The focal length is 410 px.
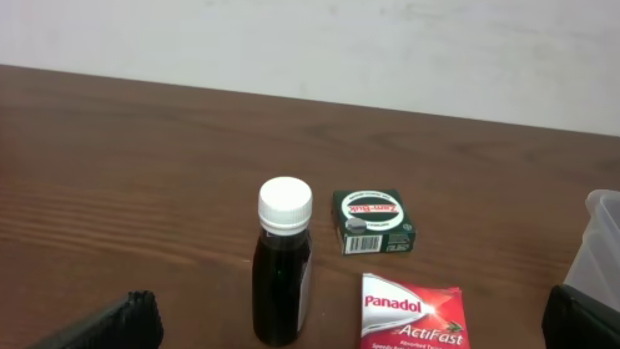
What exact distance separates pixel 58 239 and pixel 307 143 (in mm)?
272

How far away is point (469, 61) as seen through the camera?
0.55m

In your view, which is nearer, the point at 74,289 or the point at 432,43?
the point at 74,289

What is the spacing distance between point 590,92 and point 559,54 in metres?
0.08

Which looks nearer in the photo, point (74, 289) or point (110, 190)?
point (74, 289)

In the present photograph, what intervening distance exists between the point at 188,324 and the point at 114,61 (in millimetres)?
486

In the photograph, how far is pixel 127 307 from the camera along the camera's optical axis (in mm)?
87

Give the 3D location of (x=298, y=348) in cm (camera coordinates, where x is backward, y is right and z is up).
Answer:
(-27.1, -0.7, -11.5)

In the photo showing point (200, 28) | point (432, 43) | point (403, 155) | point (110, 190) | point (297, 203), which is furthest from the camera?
point (200, 28)

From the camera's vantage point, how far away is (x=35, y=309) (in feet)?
0.95

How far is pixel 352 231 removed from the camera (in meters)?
0.34

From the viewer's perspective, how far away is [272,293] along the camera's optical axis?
24.4 cm

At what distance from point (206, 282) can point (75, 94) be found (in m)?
0.41

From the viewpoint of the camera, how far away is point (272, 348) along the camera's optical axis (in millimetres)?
270

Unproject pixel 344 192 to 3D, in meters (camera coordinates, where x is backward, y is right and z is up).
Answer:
(-0.378, 0.033, -0.017)

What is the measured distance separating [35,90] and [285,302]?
21.05 inches

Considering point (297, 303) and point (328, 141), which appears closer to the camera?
point (297, 303)

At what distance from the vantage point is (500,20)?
0.51m

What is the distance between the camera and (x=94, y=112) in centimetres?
54.0

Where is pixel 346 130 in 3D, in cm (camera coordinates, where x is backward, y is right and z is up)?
(-54.2, 5.0, 6.0)

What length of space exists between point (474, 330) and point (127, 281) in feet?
0.85

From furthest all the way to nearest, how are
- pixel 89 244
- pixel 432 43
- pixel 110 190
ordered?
pixel 432 43 → pixel 110 190 → pixel 89 244

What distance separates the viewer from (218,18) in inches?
22.27
